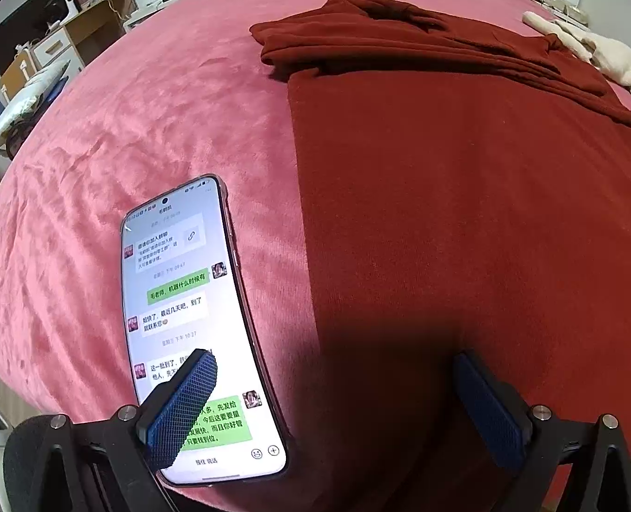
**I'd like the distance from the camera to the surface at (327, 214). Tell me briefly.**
From the lens, the surface at (327, 214) is about 0.131m away.

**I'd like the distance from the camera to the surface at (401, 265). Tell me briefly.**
From the lens, the surface at (401, 265) is about 0.115m away.

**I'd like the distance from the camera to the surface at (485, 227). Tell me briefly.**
From the lens, the surface at (485, 227) is about 0.117m away.

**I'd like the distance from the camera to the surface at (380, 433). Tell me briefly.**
From the lens, the surface at (380, 433) is about 0.088m away.

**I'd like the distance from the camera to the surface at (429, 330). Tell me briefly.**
From the lens, the surface at (429, 330) is about 0.102m away.

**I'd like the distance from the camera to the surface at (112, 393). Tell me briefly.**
From the lens, the surface at (112, 393) is about 0.107m away.

